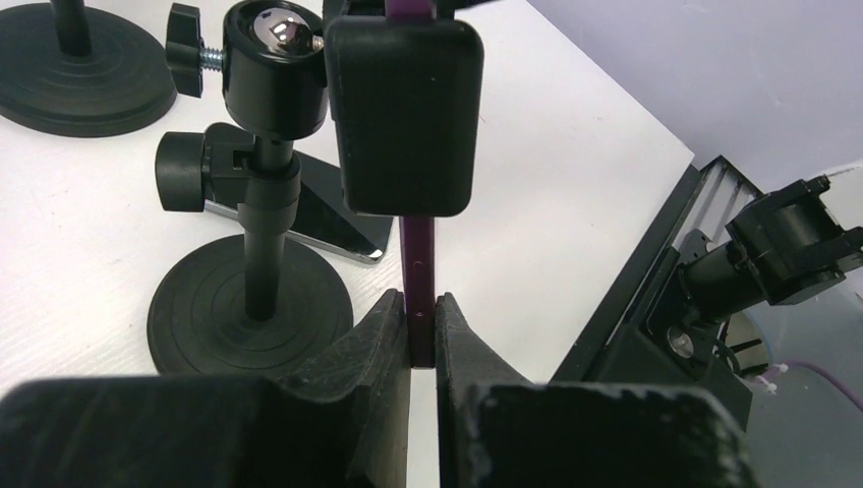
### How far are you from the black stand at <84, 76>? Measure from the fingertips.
The black stand at <84, 76> lies roughly 29.1 cm from the fingertips.

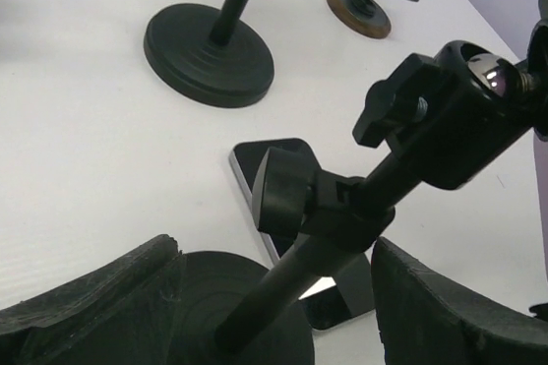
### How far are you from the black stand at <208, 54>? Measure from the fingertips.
The black stand at <208, 54> lies roughly 24.1 cm from the fingertips.

